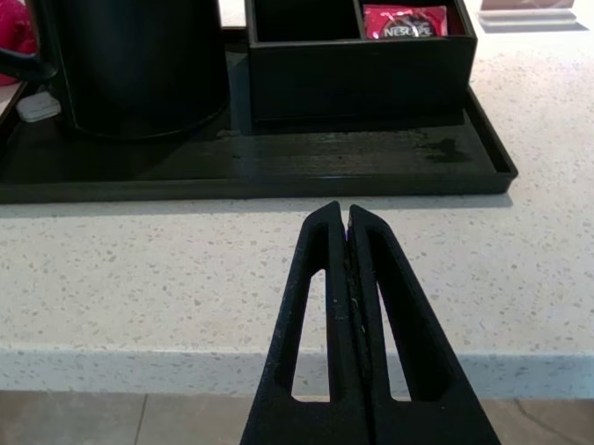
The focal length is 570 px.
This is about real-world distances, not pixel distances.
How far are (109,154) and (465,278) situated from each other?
0.831 ft

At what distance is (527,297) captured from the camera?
1.006ft

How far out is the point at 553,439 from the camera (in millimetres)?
1118

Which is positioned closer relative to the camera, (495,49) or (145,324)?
(145,324)

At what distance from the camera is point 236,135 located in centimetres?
41.9

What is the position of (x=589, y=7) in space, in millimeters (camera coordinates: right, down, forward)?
(300, -220, 592)

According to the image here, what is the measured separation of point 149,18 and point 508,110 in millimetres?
275

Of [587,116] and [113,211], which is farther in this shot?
[587,116]

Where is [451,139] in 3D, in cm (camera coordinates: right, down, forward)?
(11.2, -5.9, 41.5)

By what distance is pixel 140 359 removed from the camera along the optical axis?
0.921ft

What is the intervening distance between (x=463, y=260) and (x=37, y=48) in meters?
0.31

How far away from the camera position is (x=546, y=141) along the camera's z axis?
0.42m

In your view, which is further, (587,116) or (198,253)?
(587,116)

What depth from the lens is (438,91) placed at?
43.2 cm

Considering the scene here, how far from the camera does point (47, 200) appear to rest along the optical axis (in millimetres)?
361

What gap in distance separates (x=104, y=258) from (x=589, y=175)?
0.32 meters

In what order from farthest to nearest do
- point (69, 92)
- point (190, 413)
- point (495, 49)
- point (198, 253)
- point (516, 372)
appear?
1. point (190, 413)
2. point (495, 49)
3. point (69, 92)
4. point (198, 253)
5. point (516, 372)

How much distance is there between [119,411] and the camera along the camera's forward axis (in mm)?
1190

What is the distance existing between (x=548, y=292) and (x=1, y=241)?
318 mm

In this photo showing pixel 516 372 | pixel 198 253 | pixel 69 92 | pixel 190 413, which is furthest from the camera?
pixel 190 413

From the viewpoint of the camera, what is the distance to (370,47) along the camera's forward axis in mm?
407

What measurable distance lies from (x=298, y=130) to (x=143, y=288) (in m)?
0.18

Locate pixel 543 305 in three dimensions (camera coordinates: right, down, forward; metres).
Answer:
(0.133, 0.045, 0.303)
